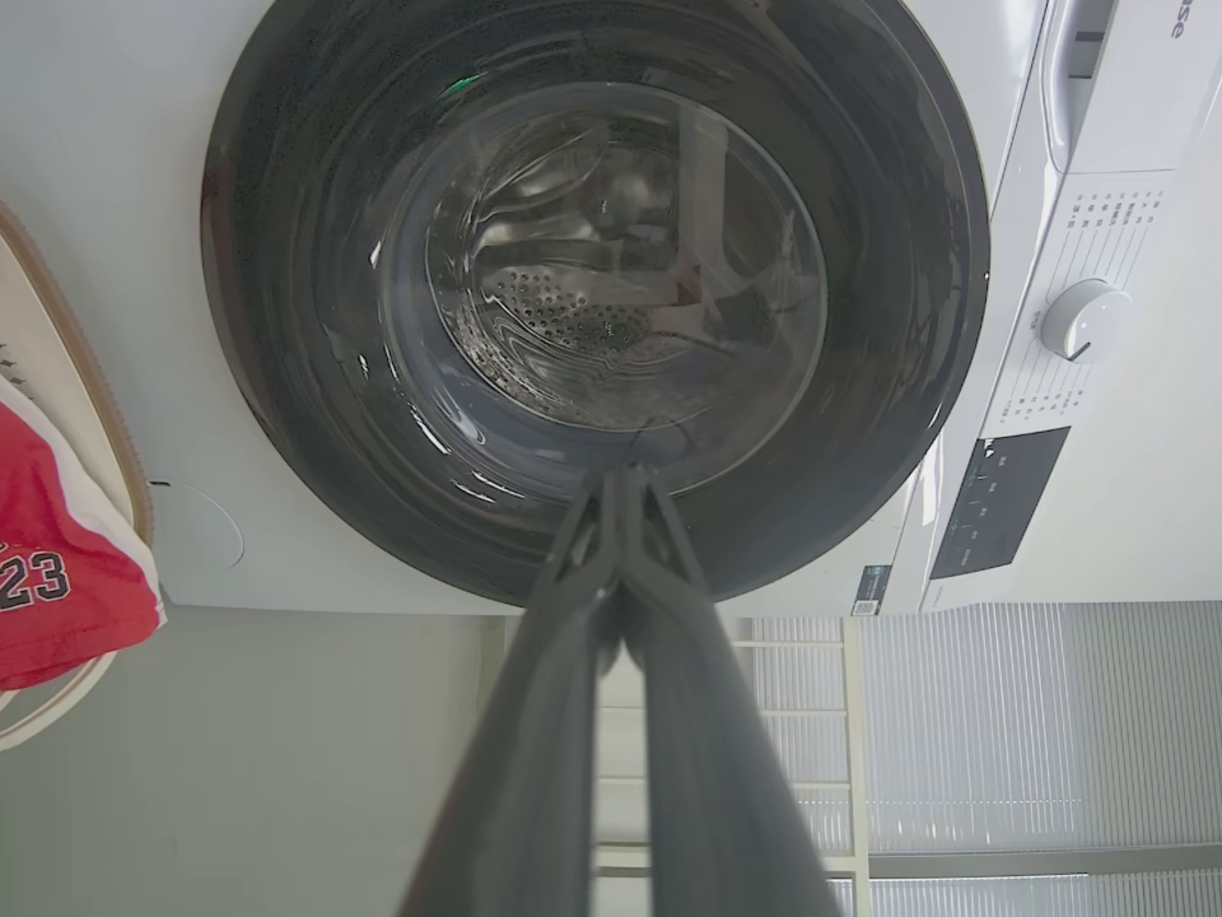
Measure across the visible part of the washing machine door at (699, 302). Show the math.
True span ≈ 48.3 cm
Opposite edges: (209, 302), (982, 302)
Span in pixels = 982 - 209 = 773 px
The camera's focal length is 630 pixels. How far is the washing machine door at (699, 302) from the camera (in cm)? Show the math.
Distance = focal length × true span / span in pixels = 630 × 48.3 / 773 = 39.4 cm
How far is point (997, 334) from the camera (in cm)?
43.5
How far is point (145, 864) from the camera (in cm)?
61.1
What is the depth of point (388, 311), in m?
0.443
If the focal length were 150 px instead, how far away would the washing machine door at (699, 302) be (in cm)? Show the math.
Distance = focal length × true span / span in pixels = 150 × 48.3 / 773 = 9.4 cm
